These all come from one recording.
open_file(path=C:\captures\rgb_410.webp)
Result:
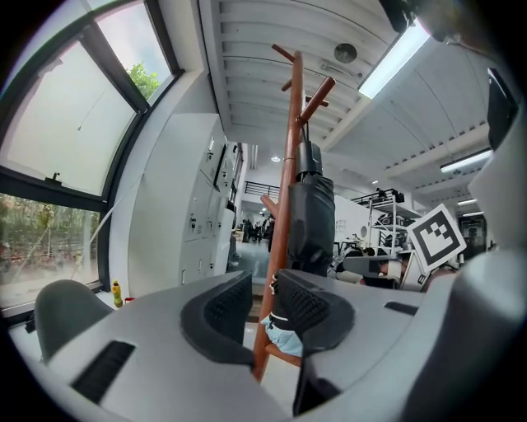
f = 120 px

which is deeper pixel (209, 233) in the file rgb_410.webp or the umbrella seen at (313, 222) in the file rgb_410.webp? Pixel (209, 233) in the file rgb_410.webp
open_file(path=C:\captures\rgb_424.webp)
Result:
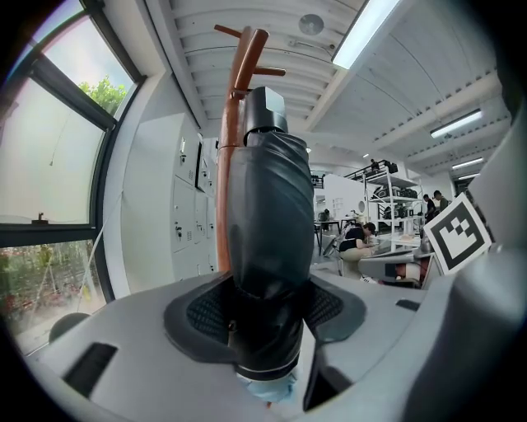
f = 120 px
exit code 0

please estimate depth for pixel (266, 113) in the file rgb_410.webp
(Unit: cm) 172 centimeters
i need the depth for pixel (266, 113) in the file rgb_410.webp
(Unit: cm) 175 centimeters
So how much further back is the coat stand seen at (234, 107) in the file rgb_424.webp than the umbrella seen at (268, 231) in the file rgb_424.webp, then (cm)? 5 centimeters
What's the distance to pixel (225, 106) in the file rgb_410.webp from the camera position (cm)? 154 centimeters
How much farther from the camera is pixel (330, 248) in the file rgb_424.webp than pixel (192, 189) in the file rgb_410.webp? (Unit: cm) 164 centimeters
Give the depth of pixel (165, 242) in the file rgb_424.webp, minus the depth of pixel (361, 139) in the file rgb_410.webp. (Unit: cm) -120 centimeters
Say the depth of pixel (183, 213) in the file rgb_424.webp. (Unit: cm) 72 centimeters
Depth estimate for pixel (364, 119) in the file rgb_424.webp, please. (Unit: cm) 164 centimeters
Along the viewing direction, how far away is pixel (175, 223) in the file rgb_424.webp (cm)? 62 centimeters
